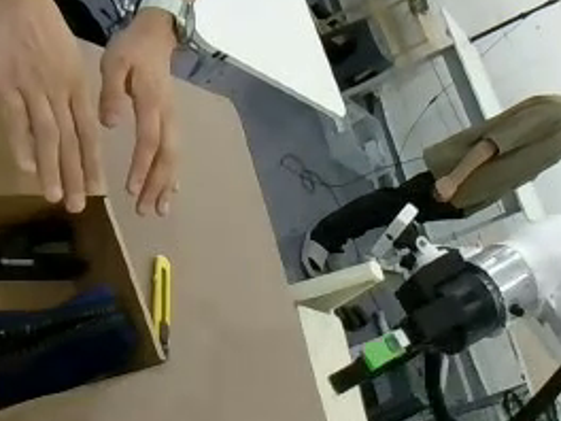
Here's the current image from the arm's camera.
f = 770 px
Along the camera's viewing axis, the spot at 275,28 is 4.9 feet out.
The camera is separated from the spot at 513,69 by 14.4 feet.
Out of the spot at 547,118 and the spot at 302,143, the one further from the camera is the spot at 302,143.
